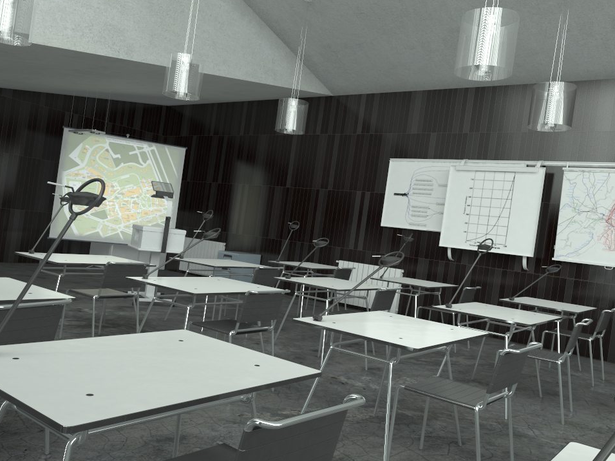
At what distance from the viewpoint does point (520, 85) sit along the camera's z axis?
24.1ft

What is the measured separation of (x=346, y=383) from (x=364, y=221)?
445 centimetres

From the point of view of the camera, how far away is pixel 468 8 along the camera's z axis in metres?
6.29

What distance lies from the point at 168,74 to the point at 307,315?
349 centimetres

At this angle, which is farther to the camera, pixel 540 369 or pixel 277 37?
pixel 277 37

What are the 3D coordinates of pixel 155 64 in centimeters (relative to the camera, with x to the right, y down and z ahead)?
(-170, -186, 634)

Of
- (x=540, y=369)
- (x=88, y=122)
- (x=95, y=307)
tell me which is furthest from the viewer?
(x=88, y=122)

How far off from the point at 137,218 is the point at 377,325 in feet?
24.5

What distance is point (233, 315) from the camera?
6.68m

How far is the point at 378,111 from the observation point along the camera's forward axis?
28.0 ft

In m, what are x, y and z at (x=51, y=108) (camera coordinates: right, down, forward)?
(-4.31, -2.05, 9.55)

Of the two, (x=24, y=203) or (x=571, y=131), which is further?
(x=24, y=203)

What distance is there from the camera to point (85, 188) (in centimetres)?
926

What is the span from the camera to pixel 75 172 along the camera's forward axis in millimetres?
9183

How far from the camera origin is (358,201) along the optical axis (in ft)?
28.2

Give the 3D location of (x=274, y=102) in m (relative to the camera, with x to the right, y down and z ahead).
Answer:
(-0.58, -2.21, 9.81)

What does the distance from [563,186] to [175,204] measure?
20.5ft

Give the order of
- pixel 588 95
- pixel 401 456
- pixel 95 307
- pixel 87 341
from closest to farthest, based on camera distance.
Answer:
pixel 87 341, pixel 401 456, pixel 95 307, pixel 588 95

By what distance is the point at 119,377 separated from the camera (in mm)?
1549

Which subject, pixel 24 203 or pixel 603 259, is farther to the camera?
pixel 24 203

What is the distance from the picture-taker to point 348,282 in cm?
533

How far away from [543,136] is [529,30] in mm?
1376

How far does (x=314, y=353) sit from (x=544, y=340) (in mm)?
3301
